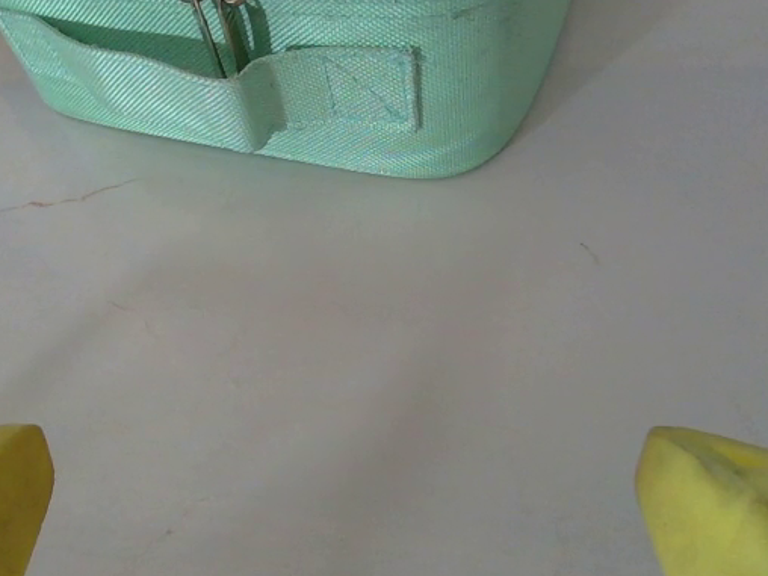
### The strap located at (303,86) - right of the hand or not?
[A] Yes
[B] No
[B]

### How far ahead of the fingertips, along the approach axis, is the strap?
[A] 20.5 cm
[B] 14.2 cm
[C] 29.5 cm
[D] 42.4 cm
[B]

